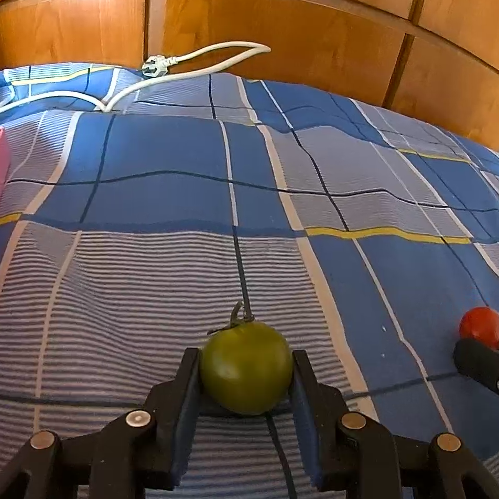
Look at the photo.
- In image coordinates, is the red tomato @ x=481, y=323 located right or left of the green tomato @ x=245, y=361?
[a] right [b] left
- a
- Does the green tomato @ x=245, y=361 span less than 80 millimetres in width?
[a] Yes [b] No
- a
